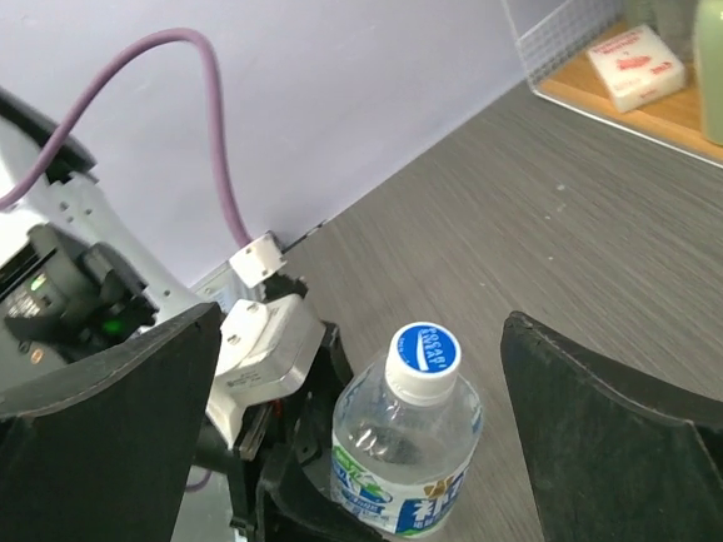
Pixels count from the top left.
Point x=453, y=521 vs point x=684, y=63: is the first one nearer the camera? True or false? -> true
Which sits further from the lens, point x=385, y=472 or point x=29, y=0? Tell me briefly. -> point x=29, y=0
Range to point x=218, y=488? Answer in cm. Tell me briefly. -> It's 54.0 centimetres away.
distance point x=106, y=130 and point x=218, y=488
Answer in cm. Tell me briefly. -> That's roughly 47.2 centimetres.
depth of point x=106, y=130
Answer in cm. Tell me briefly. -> About 64.3 centimetres.
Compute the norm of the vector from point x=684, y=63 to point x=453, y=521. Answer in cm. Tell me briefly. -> They're about 51.7 centimetres apart.
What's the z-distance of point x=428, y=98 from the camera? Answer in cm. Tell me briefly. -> Somewhere near 72.6 centimetres.
